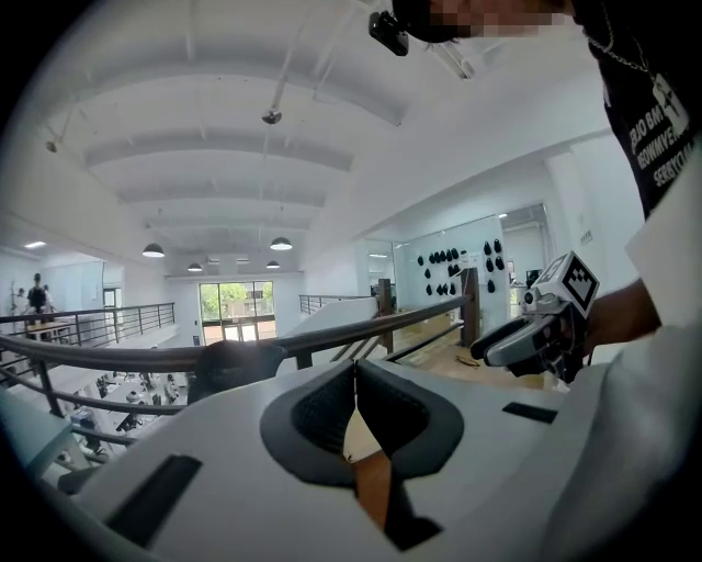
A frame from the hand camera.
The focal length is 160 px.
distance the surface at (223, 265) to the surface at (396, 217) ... 233 in
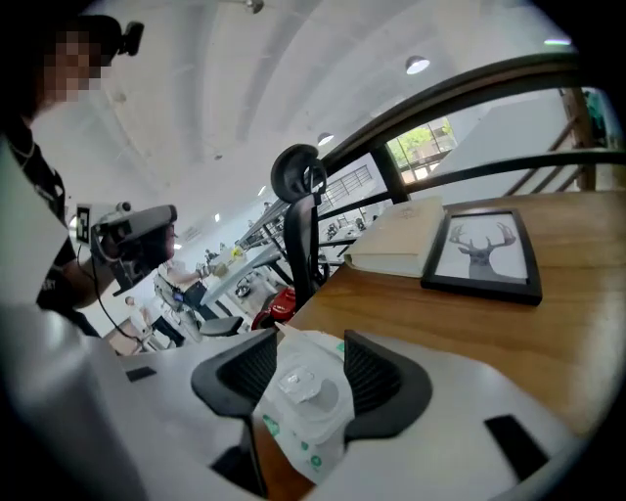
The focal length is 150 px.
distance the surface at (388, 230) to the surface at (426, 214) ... 3 in
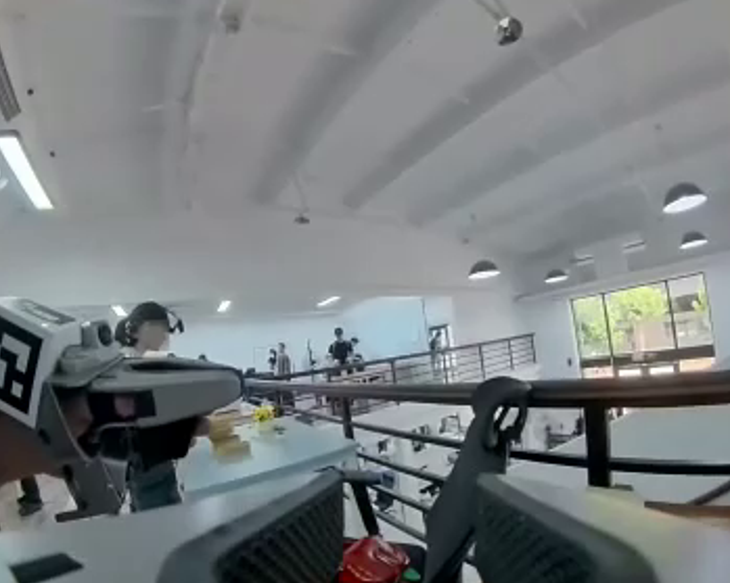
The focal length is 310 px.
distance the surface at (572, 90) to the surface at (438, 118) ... 62 in
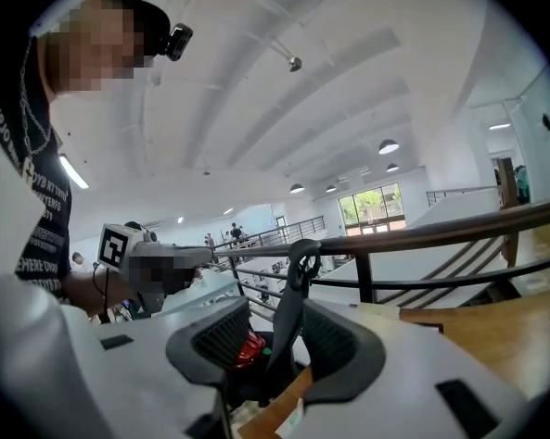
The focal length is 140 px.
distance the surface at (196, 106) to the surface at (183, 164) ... 78 in
